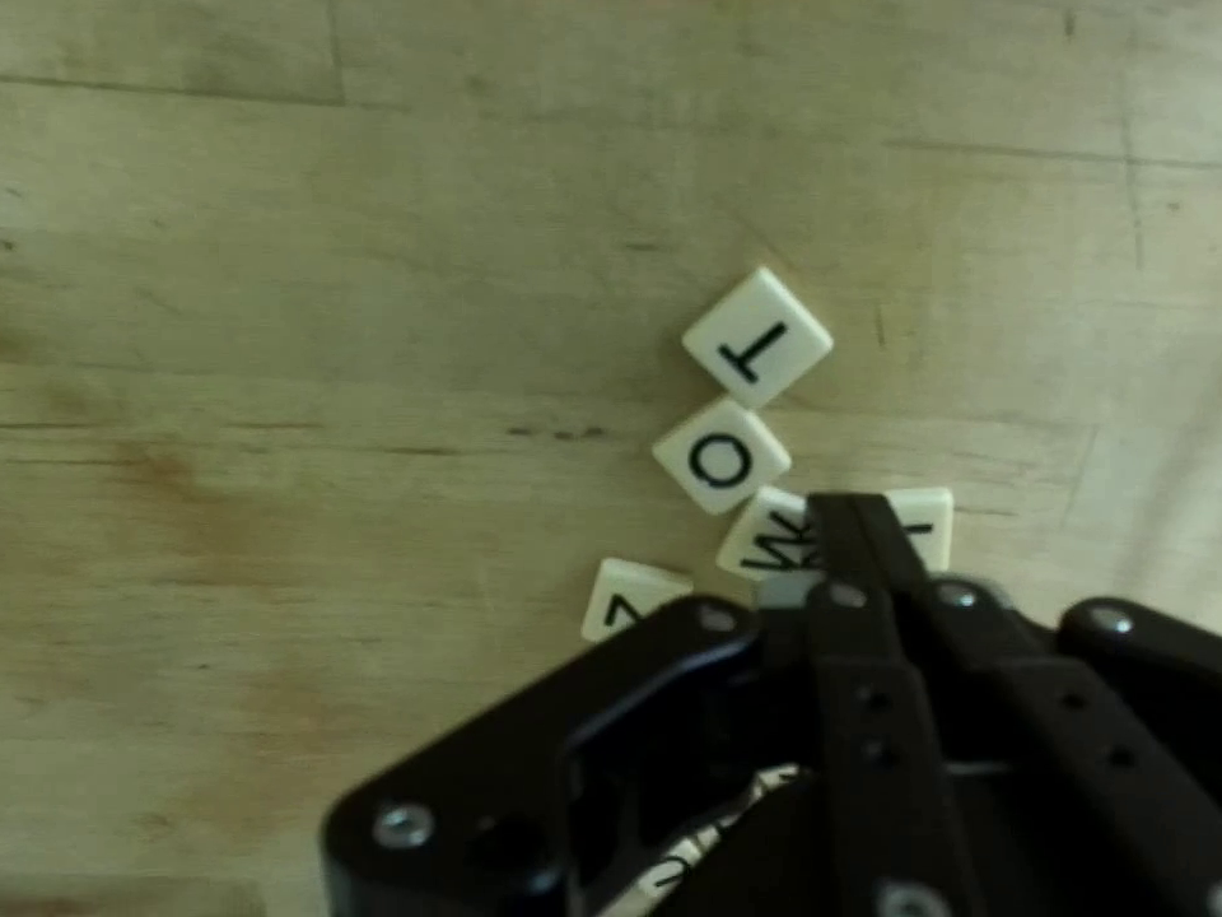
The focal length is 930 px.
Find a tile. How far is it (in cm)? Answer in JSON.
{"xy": [760, 339], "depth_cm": 15.5}
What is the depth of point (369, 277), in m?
0.154
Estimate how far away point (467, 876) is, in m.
0.085
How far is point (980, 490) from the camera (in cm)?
17.5
